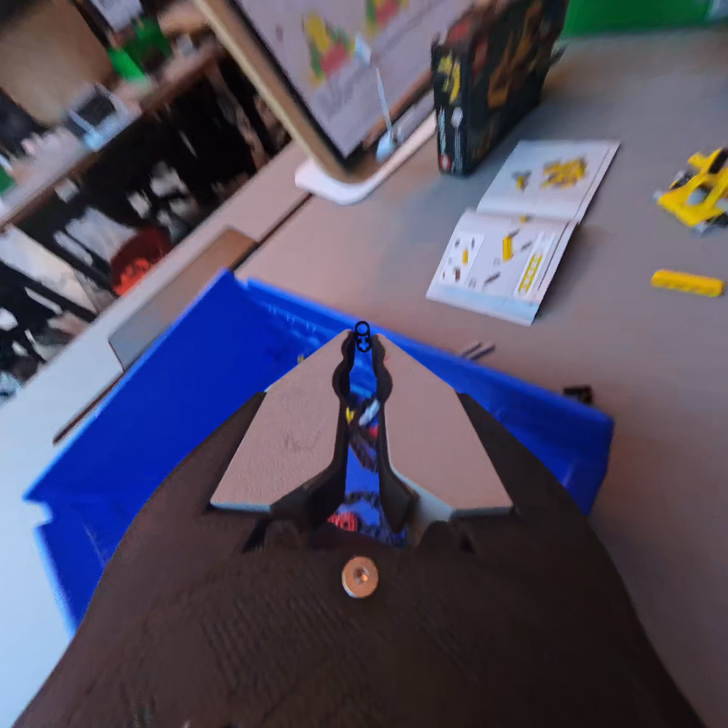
Query: Could you estimate how far the spot at (78,420) is from the camera?
1) 10 cm
2) 25 cm
3) 39 cm
4) 15 cm
Result: 3
Query: Could you estimate how far the spot at (2,0) is from the camera?
1) 175 cm
2) 251 cm
3) 123 cm
4) 86 cm
Result: 4
Query: From where this photo was taken, how far away is the spot at (80,278)?
1) 841 cm
2) 444 cm
3) 234 cm
Result: 3
Query: Please report the distance between the lens and the spot at (698,391).
1) 6 cm
2) 11 cm
3) 20 cm
4) 36 cm
Result: 3
Query: Between the spot at (283,67) and the spot at (297,411), which is at greater depth?
1) the spot at (297,411)
2) the spot at (283,67)
Result: 2
Query: Less than 10 cm from the camera: is that where the spot at (303,513) is?
1) No
2) Yes
Result: 2
Query: Not the pixel distance, the real one: how far is the spot at (283,67) from the spot at (80,278)?
1) 296 cm
2) 941 cm
3) 1677 cm
4) 528 cm
Result: 1
